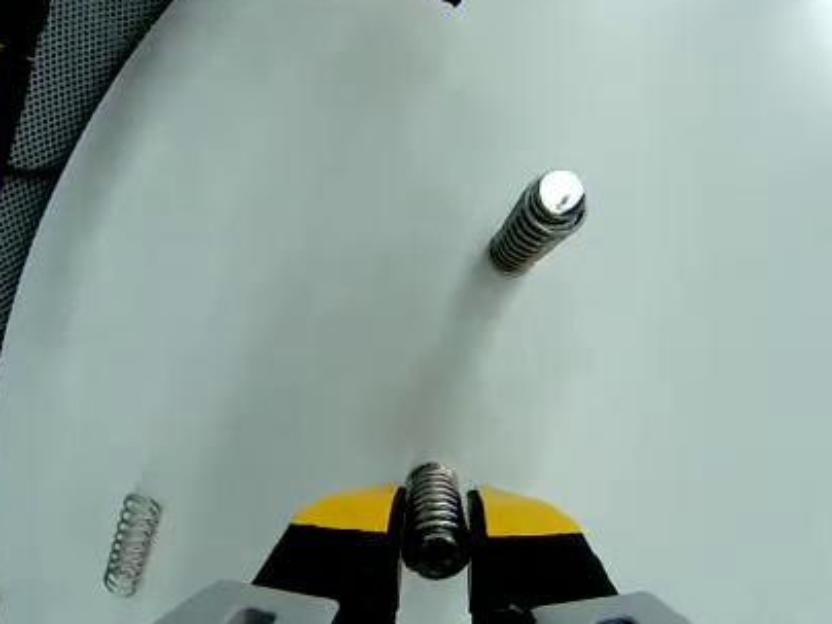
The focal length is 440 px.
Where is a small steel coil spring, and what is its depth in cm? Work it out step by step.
Position in the image: (544, 217)
Endpoints: (517, 202), (557, 241)
Apparent span = √((557 - 517)² + (241 - 202)²) = 56 px
Actual span ≈ 1.3 cm
Depth = focal length × actual span / apparent span = 440 × 1.3 / 56 = 10.2 cm
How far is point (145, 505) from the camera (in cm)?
12.9
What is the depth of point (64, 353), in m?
0.14
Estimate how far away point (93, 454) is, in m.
0.14
